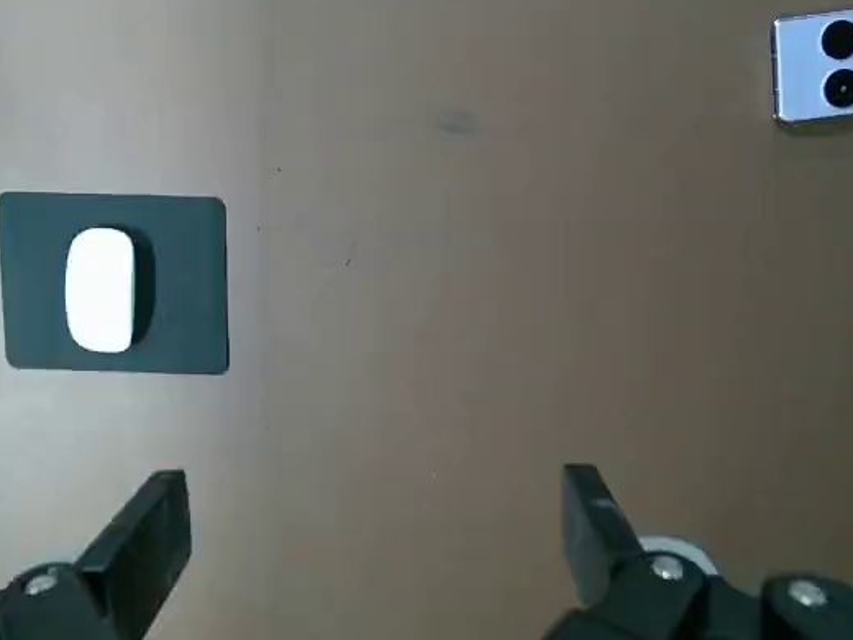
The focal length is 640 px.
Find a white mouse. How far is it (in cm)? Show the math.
Location: (102, 258)
Endpoints: (100, 228), (100, 352)
Apparent span = 352 − 228 = 124 px
Actual span ≈ 11.0 cm
Depth = focal length × actual span ÷ apparent span = 640 × 11.0 ÷ 124 = 56.8 cm
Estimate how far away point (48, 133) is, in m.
0.558
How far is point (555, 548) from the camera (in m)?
0.602
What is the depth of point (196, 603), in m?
0.615
